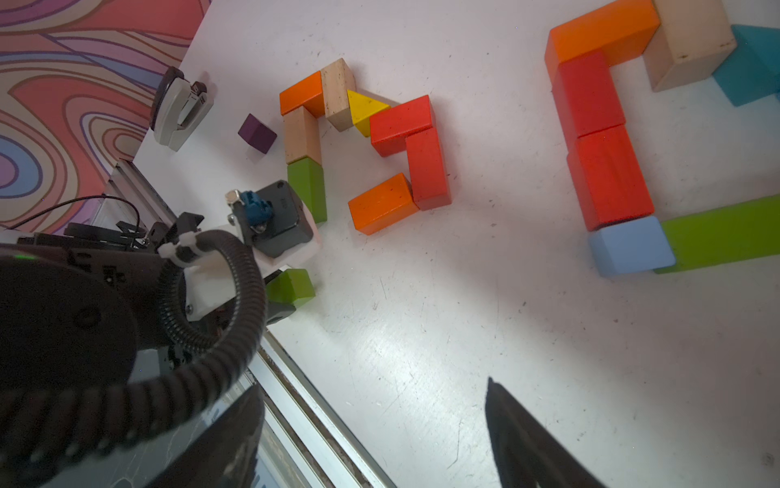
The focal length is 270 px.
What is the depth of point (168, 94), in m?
0.404
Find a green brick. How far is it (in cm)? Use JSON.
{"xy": [304, 171], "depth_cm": 29.6}
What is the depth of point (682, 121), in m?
0.200
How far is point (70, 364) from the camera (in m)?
0.087
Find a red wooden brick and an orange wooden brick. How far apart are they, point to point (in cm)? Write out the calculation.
Red wooden brick: at (610, 187), depth ≈ 18.5 cm
Orange wooden brick: at (383, 205), depth ≈ 25.3 cm
Offset in the image plane ≈ 15.3 cm
Depth offset = 25.3 − 18.5 = 6.8 cm
Distance = √(offset in the image plane² + depth offset²) = √(15.3² + 6.8²) = 16.7 cm
